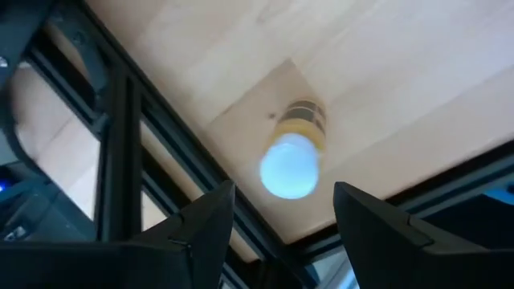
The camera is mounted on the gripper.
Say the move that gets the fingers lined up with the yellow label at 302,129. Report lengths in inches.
0.5 inches to the right, then 0.7 inches up
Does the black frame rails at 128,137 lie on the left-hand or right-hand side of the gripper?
left
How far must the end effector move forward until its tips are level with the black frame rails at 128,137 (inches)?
3.0 inches
